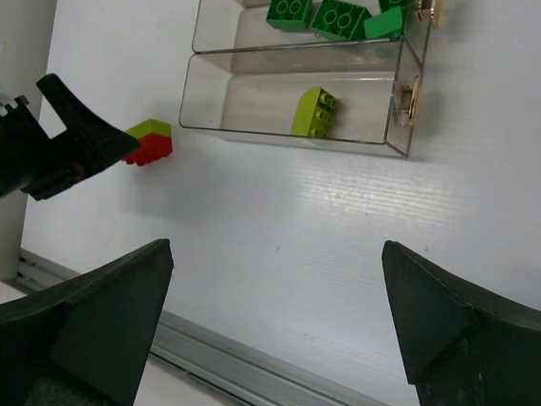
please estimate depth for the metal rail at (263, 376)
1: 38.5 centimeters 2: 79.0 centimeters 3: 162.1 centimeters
1
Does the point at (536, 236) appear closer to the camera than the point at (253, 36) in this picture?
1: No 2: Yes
2
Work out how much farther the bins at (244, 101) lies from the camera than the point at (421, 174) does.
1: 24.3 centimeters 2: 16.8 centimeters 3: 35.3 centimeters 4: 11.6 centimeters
4
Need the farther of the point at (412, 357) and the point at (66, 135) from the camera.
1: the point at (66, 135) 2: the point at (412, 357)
1
